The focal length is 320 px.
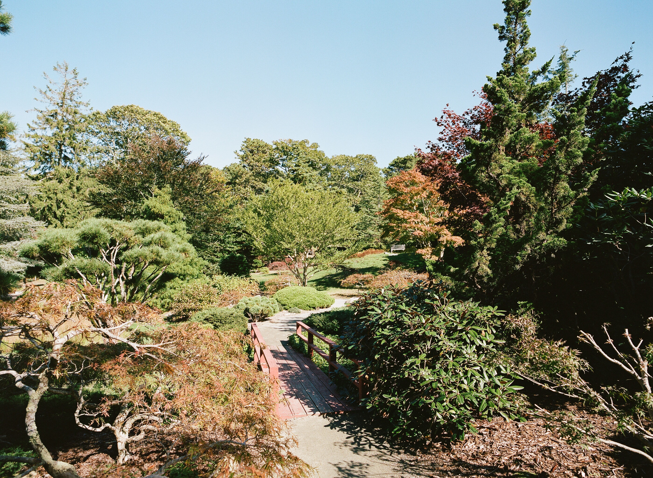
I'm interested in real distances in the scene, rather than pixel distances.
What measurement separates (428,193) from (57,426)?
1746 cm

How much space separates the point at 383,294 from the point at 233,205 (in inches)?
987

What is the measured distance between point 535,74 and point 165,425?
7.87 meters

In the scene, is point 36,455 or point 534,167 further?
point 534,167

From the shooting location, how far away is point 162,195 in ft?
64.6

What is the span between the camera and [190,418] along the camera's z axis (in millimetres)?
3477

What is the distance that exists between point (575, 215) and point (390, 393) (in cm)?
363

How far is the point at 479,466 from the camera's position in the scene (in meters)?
3.50

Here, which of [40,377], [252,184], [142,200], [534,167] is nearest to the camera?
[40,377]

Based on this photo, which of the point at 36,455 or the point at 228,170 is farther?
the point at 228,170

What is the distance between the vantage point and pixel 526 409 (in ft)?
12.3

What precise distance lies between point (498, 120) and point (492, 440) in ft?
14.7

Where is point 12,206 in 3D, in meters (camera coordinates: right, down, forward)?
(-16.07, -1.66, 16.52)

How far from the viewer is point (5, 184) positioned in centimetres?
1625

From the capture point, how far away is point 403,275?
15.1 metres

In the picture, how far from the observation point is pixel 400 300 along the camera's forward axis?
201 inches

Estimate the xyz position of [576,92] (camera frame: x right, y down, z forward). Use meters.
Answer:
(7.52, -4.41, 9.72)

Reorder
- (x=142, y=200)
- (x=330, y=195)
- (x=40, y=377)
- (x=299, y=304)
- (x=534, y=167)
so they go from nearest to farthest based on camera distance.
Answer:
(x=40, y=377) → (x=534, y=167) → (x=299, y=304) → (x=142, y=200) → (x=330, y=195)

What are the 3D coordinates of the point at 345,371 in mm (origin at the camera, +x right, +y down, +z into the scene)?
(350, 2453, 5961)

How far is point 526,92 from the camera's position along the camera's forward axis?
17.4 ft

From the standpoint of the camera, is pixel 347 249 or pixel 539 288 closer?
pixel 539 288

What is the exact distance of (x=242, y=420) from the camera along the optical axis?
318 centimetres

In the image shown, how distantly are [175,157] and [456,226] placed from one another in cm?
2062
